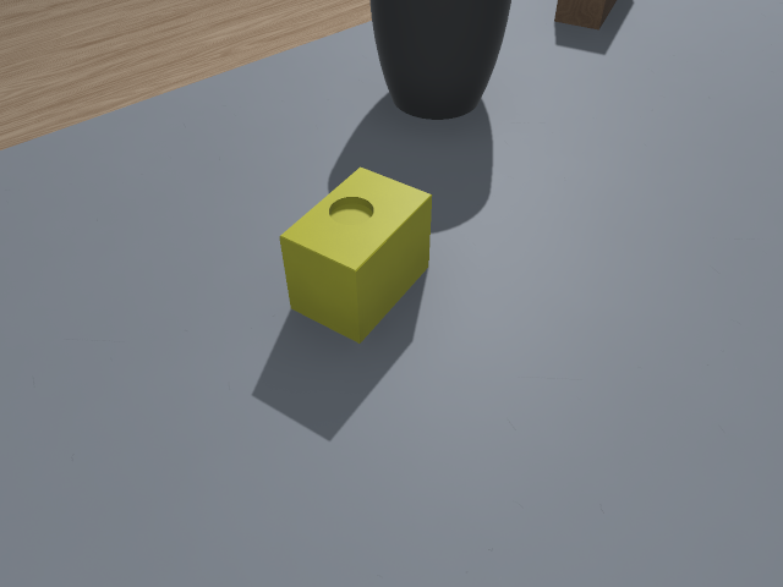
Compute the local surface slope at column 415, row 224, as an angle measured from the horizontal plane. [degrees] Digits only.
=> 90
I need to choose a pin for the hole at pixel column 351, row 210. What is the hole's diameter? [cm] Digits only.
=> 2.2
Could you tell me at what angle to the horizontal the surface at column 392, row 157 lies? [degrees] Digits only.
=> 0
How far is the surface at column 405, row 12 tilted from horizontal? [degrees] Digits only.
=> 88
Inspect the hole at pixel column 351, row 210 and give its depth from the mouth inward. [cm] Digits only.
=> 0.4
